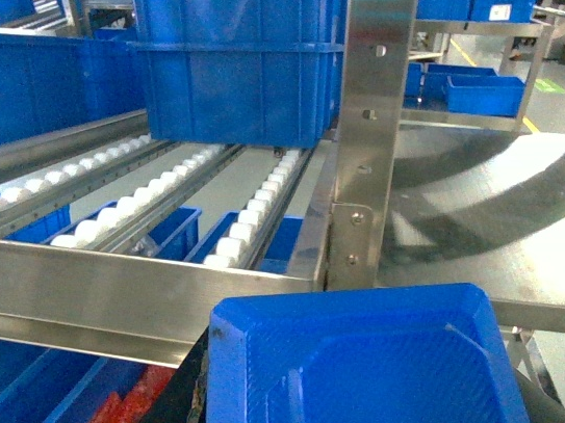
Looking at this photo, what's the depth of the surface at (549,254)?
52.4 centimeters
What's the depth to the surface at (201,0)?
68.5 centimeters
i need the depth for the large blue tote near (233,67)
70.9 centimeters
Give me the range from the camera to the surface at (37,281).
32.7 centimeters
